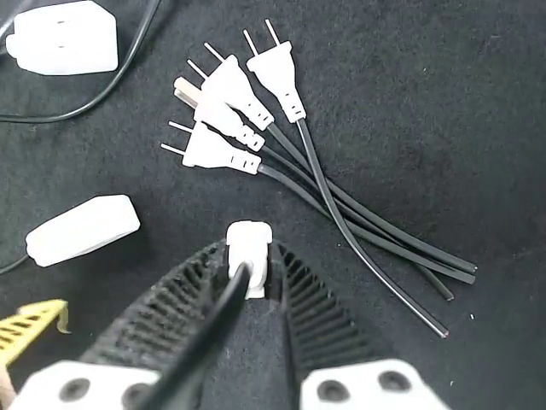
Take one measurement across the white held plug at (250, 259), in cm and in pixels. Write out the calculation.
Physical size: about 1.3 cm
Endpoints: (227, 258), (267, 261)
Size in pixels = sqrt((267 - 227)^2 + (261 - 258)^2) = 40 px
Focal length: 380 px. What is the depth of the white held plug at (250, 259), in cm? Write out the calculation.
Distance = focal length * physical size / size in pixels = 380 * 1.3 / 40 = 12.3 cm
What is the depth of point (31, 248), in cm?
19.9
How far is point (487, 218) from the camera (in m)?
0.20
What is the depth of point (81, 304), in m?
0.21
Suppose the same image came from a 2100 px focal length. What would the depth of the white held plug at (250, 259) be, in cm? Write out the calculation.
Distance = focal length * physical size / size in pixels = 2100 * 1.3 / 40 = 68.2 cm
